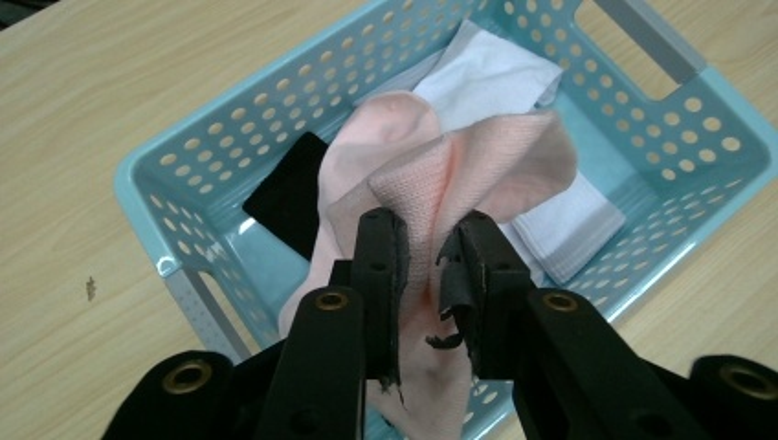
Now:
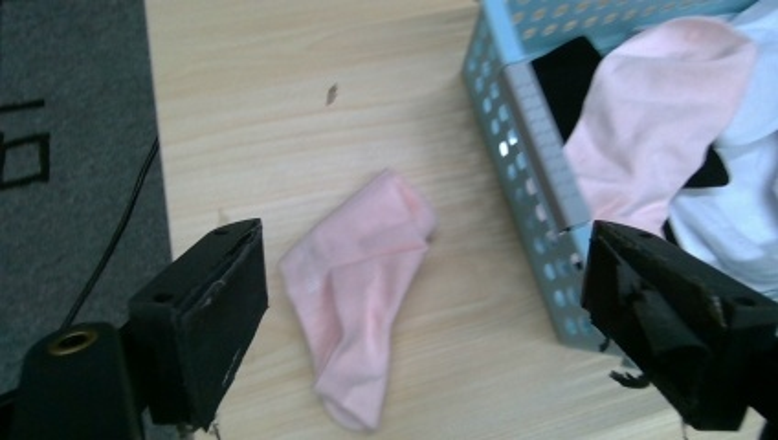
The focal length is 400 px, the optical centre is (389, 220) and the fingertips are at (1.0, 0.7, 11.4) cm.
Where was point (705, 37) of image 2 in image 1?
[401, 106]
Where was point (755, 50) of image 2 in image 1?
[436, 118]
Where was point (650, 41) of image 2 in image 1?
[361, 121]
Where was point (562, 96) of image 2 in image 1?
[297, 209]
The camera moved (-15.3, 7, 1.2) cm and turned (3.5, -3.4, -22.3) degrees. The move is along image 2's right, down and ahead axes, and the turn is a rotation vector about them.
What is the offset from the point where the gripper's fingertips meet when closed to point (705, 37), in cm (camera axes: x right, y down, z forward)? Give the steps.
Match in image 1: (401, 106)
Lens distortion: small
With the camera's turn undone = (401, 106) rotated by (-3.5, 3.4, 22.3) degrees = (461, 148)
Disparity in x = 461 − 705 = -244 px
Pixels from centre = 461 − 389 = 72 px
Depth = (focal length × move right − pixels from centre × move ahead) ÷ disparity = (400 × (-15.3) − 72 × 1.2) ÷ (-244) = (-6120 − 86.4) ÷ (-244) = -6206.4 ÷ (-244) = 25.4 cm
Right of the camera ≈ 20.3 cm
Down from the camera ≈ -11.8 cm
From the fingertips = (right, down, depth) − fingertips = (20.3, -11.8, 25.4) − (1.0, 0.7, 11.4) = (19.3, -12.5, 14.0) cm
Between the fingers? no
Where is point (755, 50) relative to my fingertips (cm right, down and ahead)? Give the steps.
Match in image 1: (436, 118)
Lens distortion: small
With the camera's turn undone = (436, 118) rotated by (-3.5, 3.4, 22.3) degrees = (490, 172)
Disparity in x = 490 − 755 = -265 px
Pixels from centre = 490 − 389 = 101 px
Depth = (focal length × move right − pixels from centre × move ahead) ÷ disparity = (400 × (-15.3) − 101 × 1.2) ÷ (-265) = (-6120 − 121.2) ÷ (-265) = -6241.2 ÷ (-265) = 23.6 cm
Right of the camera ≈ 21.8 cm
Down from the camera ≈ -10.1 cm
From the fingertips = (right, down, depth) − fingertips = (21.8, -10.1, 23.6) − (1.0, 0.7, 11.4) = (20.8, -10.8, 12.2) cm
Between the fingers? no
